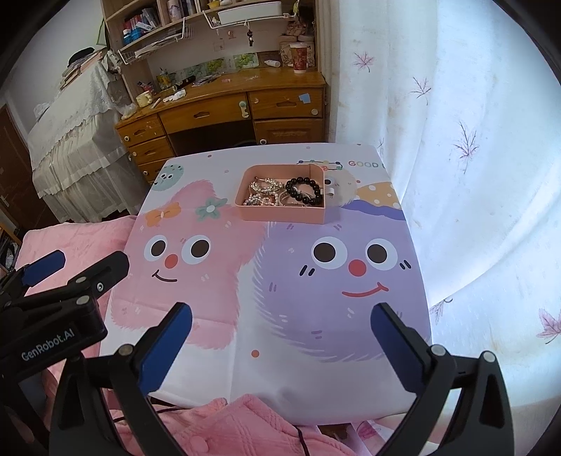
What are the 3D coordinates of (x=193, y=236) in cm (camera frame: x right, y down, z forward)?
(-19.1, -1.2, 43.9)

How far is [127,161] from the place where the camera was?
110.5cm

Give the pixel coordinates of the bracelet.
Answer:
[304, 191]

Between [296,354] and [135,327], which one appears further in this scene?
[135,327]

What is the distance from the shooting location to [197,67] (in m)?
1.019

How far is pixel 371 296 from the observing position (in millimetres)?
336

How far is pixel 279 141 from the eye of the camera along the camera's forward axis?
101.4 centimetres

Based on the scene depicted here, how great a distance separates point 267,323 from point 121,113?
1.394 meters

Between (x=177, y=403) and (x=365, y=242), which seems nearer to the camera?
(x=177, y=403)

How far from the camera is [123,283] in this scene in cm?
39.1

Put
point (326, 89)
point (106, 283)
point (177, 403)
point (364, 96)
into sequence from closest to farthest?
1. point (106, 283)
2. point (177, 403)
3. point (364, 96)
4. point (326, 89)

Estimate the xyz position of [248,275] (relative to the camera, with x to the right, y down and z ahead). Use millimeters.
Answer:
(-59, 60, 380)

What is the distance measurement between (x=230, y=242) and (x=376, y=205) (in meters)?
0.320

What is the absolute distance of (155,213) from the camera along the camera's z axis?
491mm

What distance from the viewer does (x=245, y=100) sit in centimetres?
82.0

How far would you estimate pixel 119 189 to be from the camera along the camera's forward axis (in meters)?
1.119

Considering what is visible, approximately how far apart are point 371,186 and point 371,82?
0.315 meters

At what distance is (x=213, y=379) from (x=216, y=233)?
0.940ft
